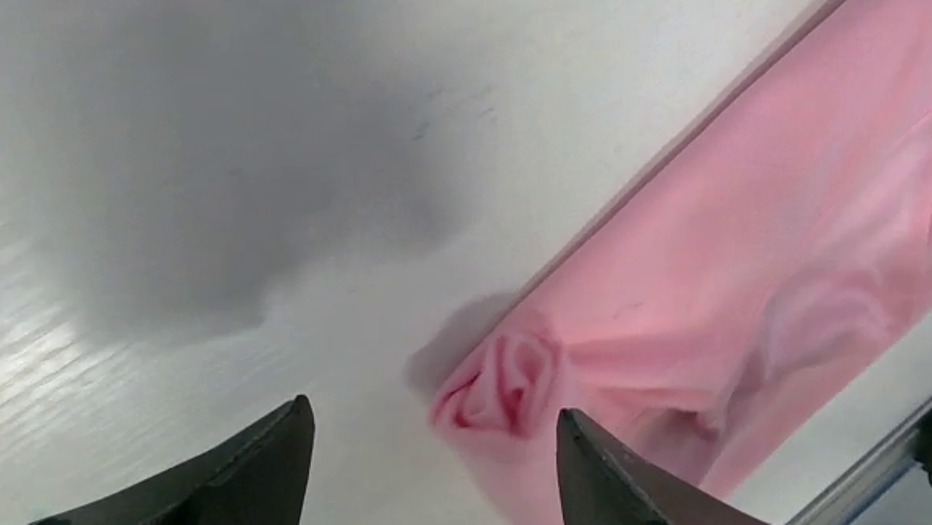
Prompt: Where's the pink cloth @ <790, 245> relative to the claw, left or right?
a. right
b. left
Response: a

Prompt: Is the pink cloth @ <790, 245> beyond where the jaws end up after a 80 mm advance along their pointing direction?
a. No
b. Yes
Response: b

